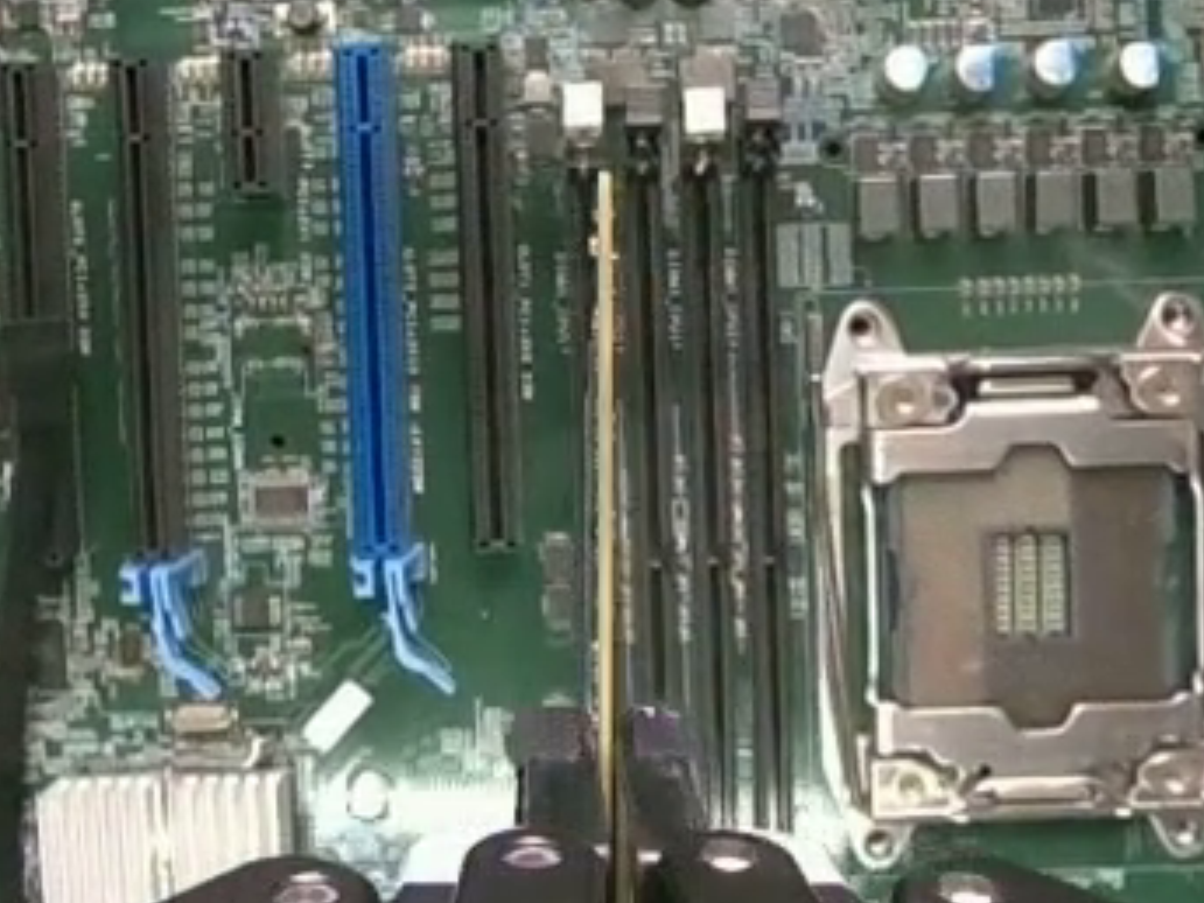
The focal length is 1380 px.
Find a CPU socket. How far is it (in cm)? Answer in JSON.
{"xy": [1027, 610], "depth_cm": 25.0}
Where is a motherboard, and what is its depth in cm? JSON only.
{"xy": [841, 173], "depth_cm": 25.1}
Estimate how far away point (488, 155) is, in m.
0.248
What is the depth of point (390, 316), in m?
0.250
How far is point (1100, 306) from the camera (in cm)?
25.0
